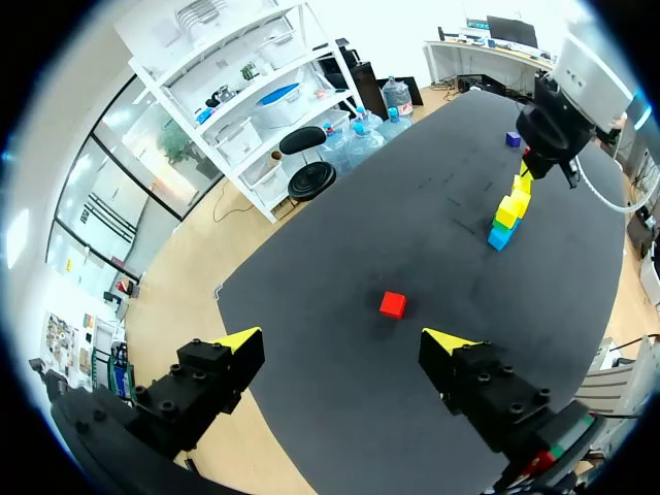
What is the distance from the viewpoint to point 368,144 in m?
1.221

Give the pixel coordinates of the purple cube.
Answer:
(513, 139)

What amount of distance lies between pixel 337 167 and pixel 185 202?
2653 mm

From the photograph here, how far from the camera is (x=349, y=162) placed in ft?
4.451

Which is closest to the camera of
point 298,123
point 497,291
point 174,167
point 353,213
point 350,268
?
point 497,291

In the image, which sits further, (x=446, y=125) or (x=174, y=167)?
(x=174, y=167)

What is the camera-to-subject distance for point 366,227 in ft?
1.382

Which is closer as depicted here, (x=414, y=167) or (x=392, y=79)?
(x=414, y=167)

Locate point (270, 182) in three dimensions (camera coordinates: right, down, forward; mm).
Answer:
(-521, -525, 1509)

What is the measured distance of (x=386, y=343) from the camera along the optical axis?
303mm

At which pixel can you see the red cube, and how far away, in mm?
[392, 303], 301 mm

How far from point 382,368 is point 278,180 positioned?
1537 millimetres

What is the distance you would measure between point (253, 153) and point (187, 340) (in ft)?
5.538

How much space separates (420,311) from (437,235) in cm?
13.9

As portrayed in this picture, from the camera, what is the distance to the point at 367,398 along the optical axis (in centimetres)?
26.9

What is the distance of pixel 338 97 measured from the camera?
1344 millimetres

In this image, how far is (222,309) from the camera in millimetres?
460

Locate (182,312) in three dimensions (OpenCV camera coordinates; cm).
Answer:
(-158.2, 60.9, 168.7)

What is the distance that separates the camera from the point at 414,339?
11.40 inches
